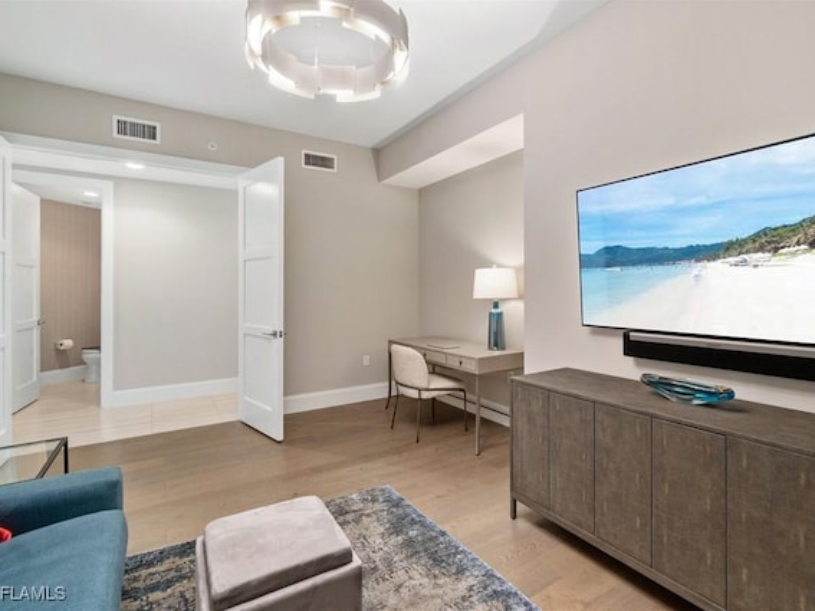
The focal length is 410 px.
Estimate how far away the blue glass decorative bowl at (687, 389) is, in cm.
176.8
